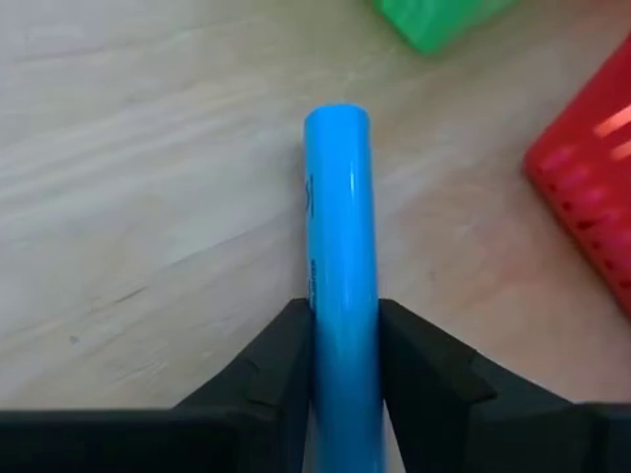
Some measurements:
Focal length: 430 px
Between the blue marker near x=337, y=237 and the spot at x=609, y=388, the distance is 9.4 cm.
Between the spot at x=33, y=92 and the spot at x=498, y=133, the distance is 13.1 cm.
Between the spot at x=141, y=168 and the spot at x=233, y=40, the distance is 4.6 cm.
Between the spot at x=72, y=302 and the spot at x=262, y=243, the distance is 4.5 cm.
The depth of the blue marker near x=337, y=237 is 9.5 cm.
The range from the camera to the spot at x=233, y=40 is 11.8 cm.
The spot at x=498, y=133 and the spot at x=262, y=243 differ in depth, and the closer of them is the spot at x=262, y=243.
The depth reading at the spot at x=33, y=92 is 10.1 cm.
